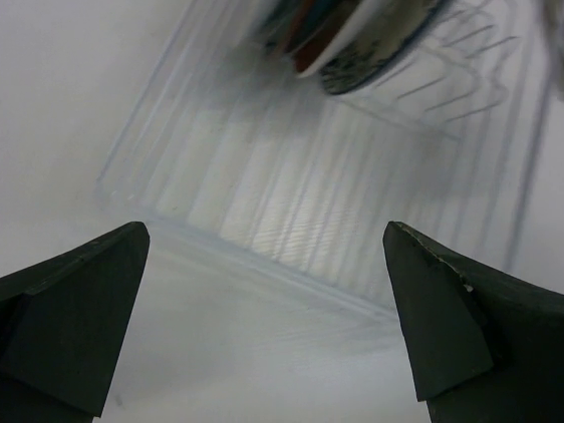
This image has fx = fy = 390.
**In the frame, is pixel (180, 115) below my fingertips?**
No.

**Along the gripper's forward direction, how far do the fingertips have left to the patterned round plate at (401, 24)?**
Approx. 17.8 centimeters.

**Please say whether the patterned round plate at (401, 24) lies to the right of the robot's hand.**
Yes.

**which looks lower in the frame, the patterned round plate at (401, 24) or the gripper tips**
The gripper tips.

